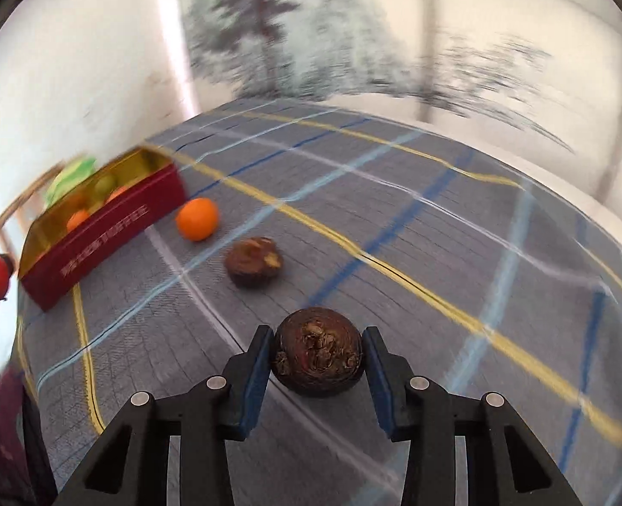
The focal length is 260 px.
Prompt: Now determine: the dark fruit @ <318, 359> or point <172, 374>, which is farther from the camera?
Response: Point <172, 374>.

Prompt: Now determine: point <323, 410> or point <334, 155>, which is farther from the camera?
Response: Point <334, 155>.

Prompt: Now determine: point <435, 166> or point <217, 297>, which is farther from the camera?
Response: Point <435, 166>.

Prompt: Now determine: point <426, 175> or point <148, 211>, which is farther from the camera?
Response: Point <426, 175>.

